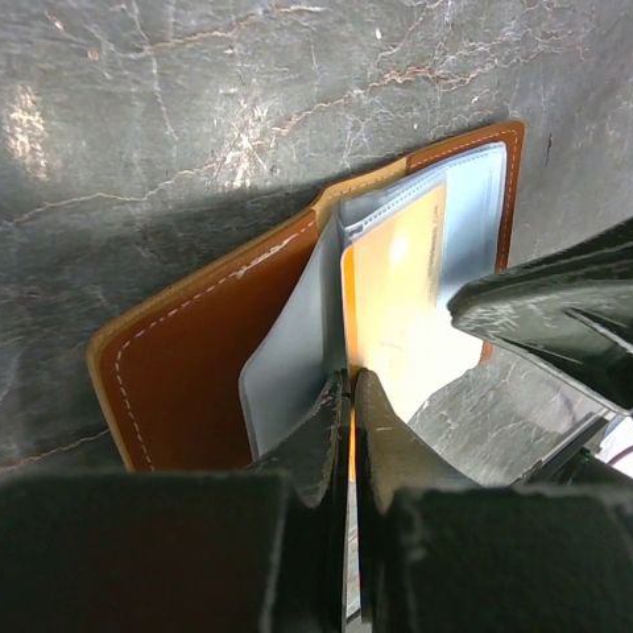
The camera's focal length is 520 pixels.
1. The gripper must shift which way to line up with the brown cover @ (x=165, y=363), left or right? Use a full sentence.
The side of the gripper that the brown cover @ (x=165, y=363) is on is the left.
